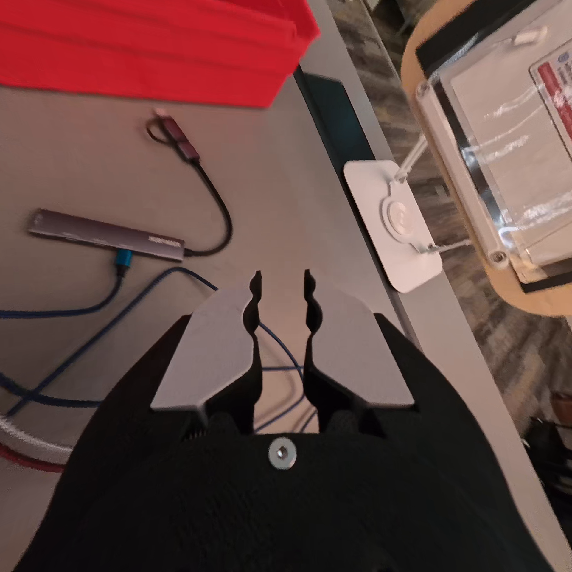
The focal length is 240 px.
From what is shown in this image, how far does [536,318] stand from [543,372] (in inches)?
22.32

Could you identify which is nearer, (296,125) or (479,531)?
(479,531)

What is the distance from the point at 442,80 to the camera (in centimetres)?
25.3

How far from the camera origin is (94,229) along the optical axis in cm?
19.6

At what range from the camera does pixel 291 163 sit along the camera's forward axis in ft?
1.092

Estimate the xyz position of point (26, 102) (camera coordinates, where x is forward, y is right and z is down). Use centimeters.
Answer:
(20.1, -21.8, -15.4)

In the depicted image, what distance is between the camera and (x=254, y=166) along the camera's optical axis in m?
0.301

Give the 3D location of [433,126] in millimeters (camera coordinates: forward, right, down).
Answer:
(253, 156, -168)

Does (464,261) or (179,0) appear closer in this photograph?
(179,0)

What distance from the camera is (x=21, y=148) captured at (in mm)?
193

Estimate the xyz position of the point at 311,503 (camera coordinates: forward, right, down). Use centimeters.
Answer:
(4.3, 0.5, 3.9)

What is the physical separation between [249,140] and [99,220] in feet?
0.657

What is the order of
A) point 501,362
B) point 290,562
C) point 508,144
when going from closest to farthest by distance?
point 290,562 < point 508,144 < point 501,362

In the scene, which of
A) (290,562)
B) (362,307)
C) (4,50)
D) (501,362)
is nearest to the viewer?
(290,562)

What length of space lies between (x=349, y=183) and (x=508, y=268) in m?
0.232

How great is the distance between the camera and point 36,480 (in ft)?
0.505

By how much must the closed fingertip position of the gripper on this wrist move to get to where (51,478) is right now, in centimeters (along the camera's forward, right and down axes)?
(1.2, -15.3, 13.4)

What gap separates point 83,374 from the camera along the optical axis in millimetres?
178

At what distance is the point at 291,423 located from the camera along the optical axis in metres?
0.243

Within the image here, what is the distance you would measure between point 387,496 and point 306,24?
1.251 feet

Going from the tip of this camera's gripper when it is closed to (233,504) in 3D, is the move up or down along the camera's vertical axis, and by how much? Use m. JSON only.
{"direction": "down", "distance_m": 0.047}

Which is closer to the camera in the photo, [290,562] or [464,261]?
[290,562]

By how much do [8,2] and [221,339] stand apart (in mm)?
259

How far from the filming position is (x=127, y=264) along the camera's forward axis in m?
0.198

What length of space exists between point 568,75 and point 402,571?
363mm

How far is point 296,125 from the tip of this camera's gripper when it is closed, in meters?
0.314

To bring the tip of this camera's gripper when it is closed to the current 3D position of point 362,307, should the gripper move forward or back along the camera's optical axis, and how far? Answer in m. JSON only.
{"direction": "back", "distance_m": 0.046}
